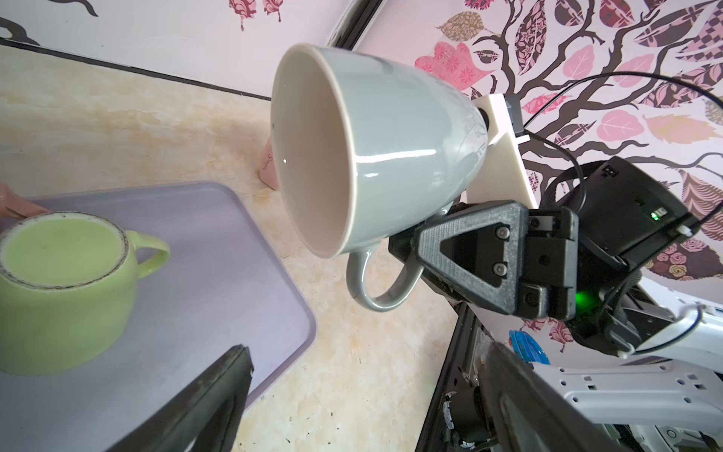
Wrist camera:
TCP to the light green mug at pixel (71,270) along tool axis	6 cm
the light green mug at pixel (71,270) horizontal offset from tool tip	18 cm left
